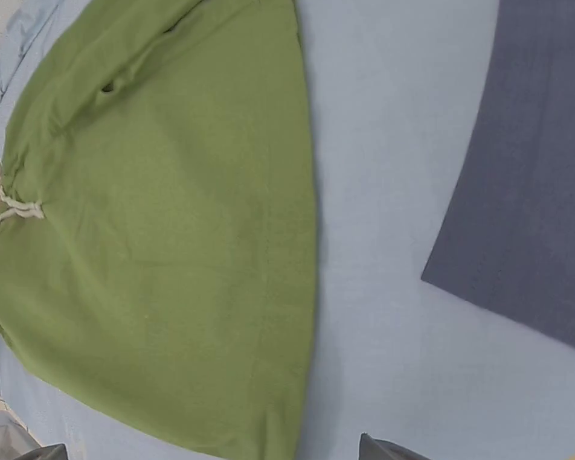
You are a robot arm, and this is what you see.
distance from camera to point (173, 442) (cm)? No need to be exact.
Point (173, 442) sits about 12 cm away.
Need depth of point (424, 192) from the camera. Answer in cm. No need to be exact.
Roughly 11 cm.
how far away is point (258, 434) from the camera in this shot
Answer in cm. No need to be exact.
Maybe 11 cm.
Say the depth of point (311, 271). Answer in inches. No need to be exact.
Maybe 5 in.
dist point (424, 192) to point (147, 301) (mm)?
approx 146 mm
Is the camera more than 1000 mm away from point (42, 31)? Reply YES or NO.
NO.
